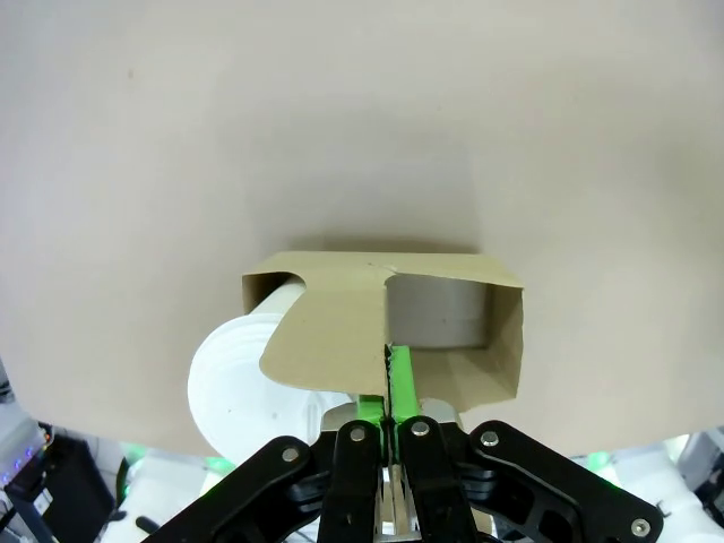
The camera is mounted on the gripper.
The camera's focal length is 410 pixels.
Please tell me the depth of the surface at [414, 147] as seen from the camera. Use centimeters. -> ~33.5cm
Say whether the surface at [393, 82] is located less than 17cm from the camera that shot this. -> No
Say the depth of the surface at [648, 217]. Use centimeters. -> ~33.7cm
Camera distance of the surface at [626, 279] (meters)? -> ~0.357m
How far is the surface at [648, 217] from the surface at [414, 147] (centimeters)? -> ~24.7cm
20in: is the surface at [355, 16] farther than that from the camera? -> No
